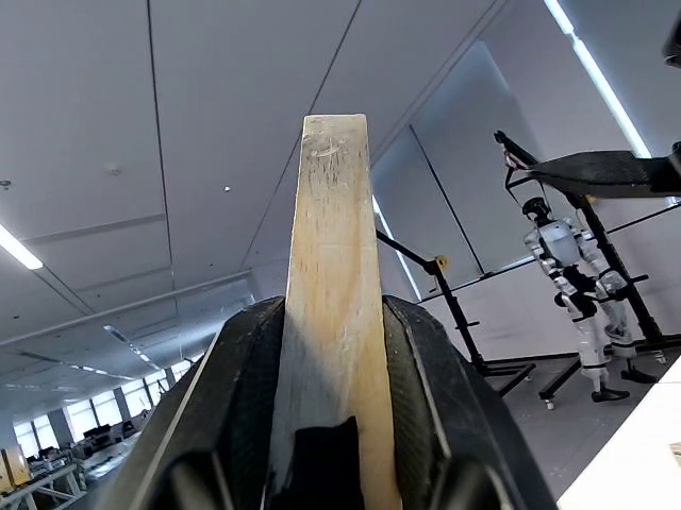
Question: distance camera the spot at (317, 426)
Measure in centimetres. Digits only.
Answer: 7.0

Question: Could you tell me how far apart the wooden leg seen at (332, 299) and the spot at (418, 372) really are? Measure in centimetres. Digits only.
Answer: 3.2

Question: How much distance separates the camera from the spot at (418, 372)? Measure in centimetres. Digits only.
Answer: 6.1

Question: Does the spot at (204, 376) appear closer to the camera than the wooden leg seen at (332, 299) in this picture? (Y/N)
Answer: Y

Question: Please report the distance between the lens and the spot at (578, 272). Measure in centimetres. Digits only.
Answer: 185.9

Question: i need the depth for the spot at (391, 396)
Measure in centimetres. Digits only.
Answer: 7.3

